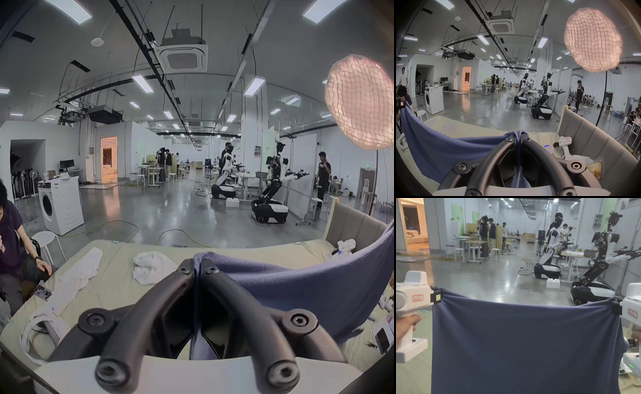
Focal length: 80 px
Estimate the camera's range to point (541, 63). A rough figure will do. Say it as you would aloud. Five hundred forty-three centimetres.
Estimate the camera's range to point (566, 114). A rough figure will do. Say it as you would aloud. Eighty-one centimetres.
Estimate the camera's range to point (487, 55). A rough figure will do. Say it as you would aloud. Six hundred fifty-five centimetres.
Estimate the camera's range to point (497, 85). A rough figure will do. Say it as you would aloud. Six hundred forty-eight centimetres.
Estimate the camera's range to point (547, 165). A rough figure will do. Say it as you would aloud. Four centimetres.
